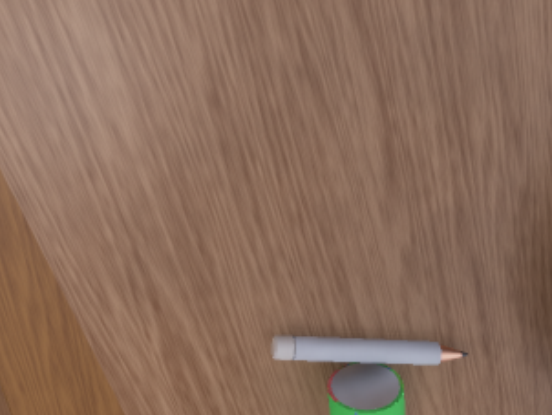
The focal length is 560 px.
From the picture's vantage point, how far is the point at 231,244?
232 mm

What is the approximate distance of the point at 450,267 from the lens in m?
0.251

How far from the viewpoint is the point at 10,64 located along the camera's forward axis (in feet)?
0.637

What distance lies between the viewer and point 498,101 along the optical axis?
224 millimetres

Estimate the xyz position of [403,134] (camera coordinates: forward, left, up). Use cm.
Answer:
(22.4, -5.0, 2.9)

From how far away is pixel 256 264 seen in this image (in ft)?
0.779

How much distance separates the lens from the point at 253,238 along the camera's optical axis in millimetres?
233

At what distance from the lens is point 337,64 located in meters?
0.210

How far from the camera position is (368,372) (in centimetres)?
25.6

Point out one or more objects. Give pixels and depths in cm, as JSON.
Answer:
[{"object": "pen", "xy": [362, 350], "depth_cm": 25.0}]
